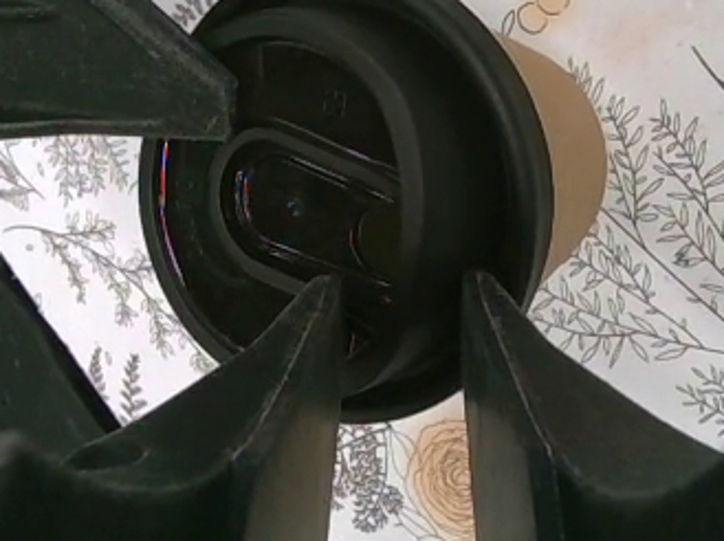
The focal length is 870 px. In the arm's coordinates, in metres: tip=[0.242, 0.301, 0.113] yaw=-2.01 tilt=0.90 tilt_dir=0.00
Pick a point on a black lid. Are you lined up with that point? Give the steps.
Black lid: pixel (384, 157)
Where the gripper would land if lowered vertically: (404, 294)
Gap right in the picture ≈ -0.002 m
Gap up in the picture ≈ 0.023 m
Picture right, in the arm's axes = (cos(yaw), sin(yaw)) = (cos(-2.01), sin(-2.01)) = (-0.425, -0.905)
Picture up, in the arm's axes = (-sin(yaw), cos(yaw)) = (0.905, -0.425)
Move = gap right × picture right + gap up × picture up = -0.002 × (-0.425, -0.905) + 0.023 × (0.905, -0.425) = (0.022, -0.008) m
Goal = tip + move = (0.242, 0.301) + (0.022, -0.008) = (0.264, 0.293) m
Distance to move = √(0.022² + (-0.008)²) = 0.023 m
Lined up (within 0.02 m)? 0.023 ≥ 0.02, so no
